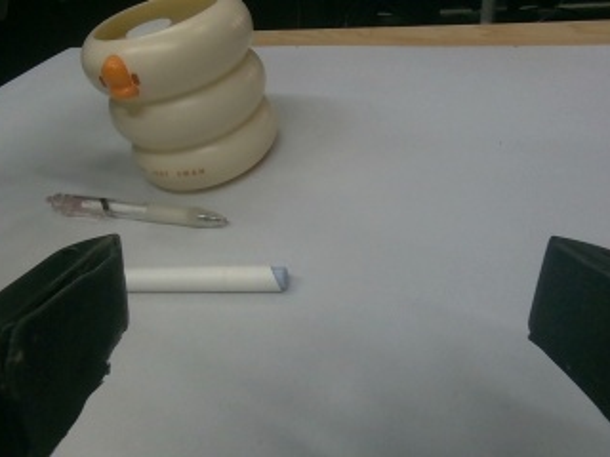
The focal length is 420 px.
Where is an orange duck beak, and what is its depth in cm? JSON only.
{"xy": [121, 80], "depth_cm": 21.4}
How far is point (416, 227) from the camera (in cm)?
21.1
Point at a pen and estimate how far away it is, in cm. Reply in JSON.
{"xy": [71, 204], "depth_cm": 29.2}
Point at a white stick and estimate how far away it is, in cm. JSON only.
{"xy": [260, 278], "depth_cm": 19.6}
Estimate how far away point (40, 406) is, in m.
0.061
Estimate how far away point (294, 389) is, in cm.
16.5
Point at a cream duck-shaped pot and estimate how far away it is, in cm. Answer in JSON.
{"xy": [180, 77], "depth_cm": 21.6}
